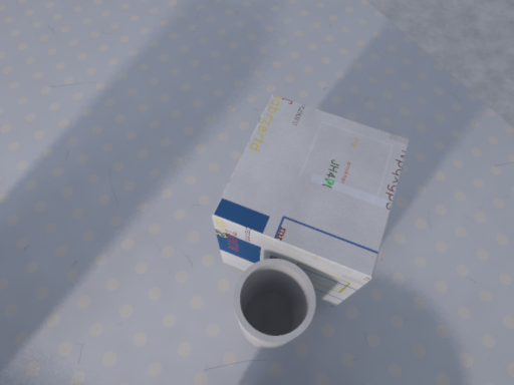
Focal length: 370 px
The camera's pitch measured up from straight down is 26°.
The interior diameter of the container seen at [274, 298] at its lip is 1.5 in.
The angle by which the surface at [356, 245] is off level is 0°.
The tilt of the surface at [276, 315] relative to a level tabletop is 0°.
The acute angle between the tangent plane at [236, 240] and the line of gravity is 0°.
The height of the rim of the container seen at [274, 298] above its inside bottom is 2.9 in.
